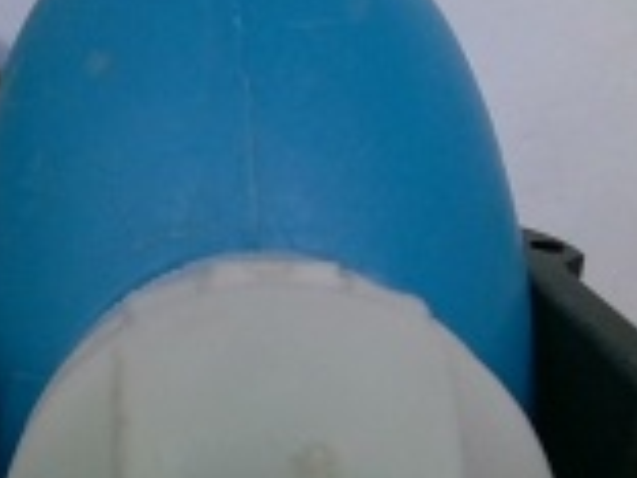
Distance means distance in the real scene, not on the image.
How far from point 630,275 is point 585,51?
0.104m

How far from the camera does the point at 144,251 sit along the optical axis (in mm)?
78

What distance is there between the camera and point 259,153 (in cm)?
8.2

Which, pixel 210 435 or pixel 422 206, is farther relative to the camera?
pixel 422 206

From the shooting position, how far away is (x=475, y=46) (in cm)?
42.5

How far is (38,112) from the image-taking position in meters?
0.087

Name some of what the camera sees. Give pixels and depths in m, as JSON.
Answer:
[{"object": "bottle", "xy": [242, 120], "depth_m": 0.083}]

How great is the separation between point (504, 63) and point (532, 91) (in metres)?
0.018

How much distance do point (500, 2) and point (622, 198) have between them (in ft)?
0.344

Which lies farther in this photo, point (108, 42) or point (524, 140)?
point (524, 140)

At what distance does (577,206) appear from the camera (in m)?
0.435

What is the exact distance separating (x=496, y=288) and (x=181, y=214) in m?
0.034

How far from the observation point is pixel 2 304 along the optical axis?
0.271 ft

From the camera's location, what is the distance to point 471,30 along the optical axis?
0.423m

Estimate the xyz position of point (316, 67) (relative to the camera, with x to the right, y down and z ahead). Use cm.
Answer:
(-0.1, -1.7, 8.9)

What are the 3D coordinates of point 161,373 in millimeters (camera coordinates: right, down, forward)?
(-11, 9, 60)

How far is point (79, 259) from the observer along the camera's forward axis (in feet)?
0.260

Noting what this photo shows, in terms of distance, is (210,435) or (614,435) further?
(614,435)
